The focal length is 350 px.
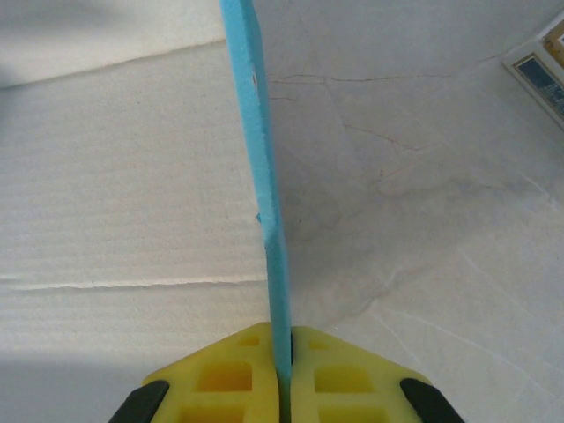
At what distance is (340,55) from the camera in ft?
0.395

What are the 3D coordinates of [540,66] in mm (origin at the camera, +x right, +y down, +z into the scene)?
(80, -45, 105)

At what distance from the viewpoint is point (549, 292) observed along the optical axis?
121 millimetres

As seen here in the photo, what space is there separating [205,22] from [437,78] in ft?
0.275

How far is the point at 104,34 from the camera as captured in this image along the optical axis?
0.126 m

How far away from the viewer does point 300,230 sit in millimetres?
125

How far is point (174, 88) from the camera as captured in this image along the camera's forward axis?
0.125 metres

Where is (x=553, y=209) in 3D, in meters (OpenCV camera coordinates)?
(0.096, -0.001, 0.119)

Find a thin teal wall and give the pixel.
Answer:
[263,176]

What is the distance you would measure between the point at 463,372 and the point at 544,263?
4.8 centimetres

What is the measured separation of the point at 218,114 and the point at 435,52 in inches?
3.08

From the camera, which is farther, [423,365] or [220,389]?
[423,365]

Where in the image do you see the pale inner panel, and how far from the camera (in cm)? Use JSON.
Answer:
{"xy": [122, 211], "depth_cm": 12.9}

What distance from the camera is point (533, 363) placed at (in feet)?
0.403

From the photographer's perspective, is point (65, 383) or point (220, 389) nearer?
point (220, 389)

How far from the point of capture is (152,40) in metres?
0.124

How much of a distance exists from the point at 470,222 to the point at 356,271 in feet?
0.142

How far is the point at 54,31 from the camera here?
12.7 centimetres
